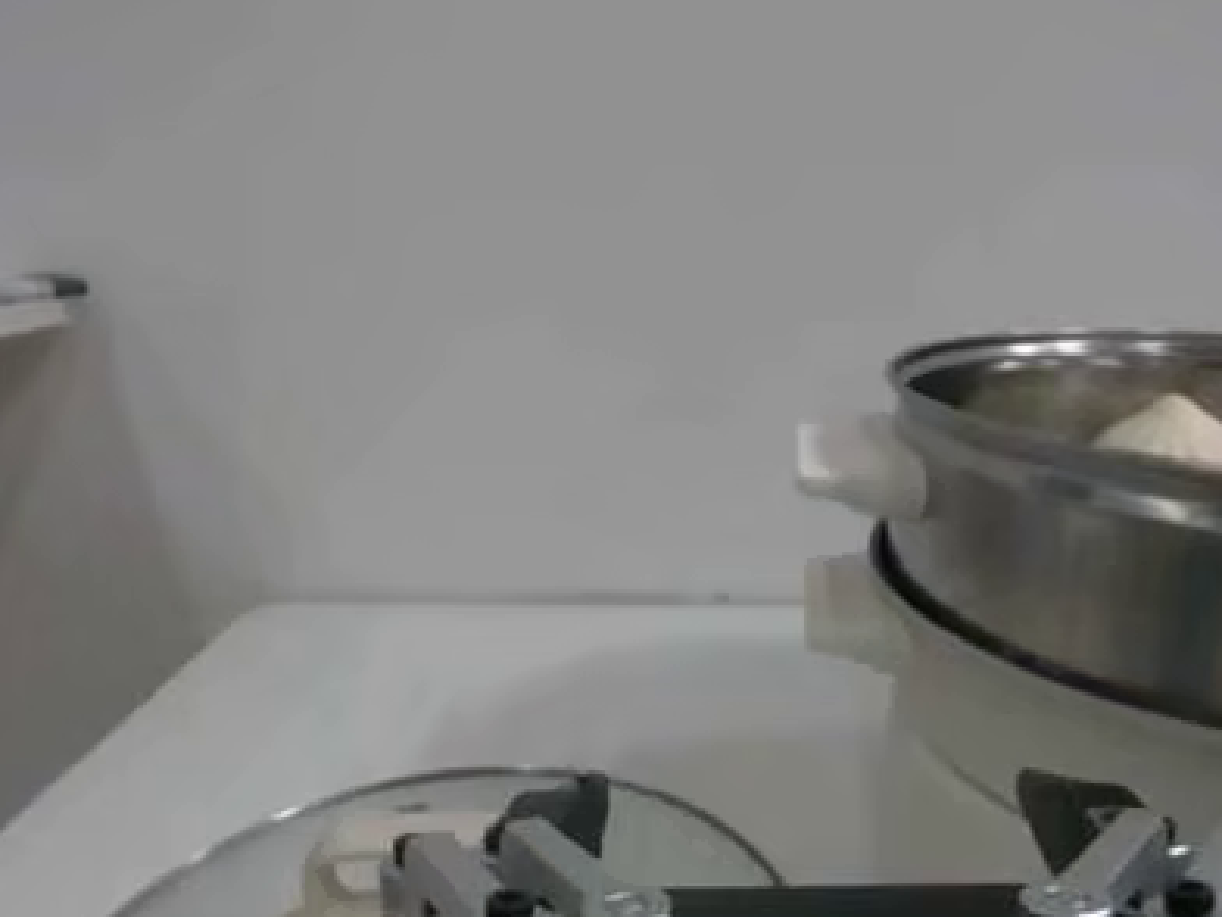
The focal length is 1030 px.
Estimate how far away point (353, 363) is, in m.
0.678
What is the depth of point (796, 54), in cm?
62.2
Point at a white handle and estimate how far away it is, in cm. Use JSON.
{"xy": [861, 469], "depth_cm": 36.2}
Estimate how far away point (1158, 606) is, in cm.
28.7
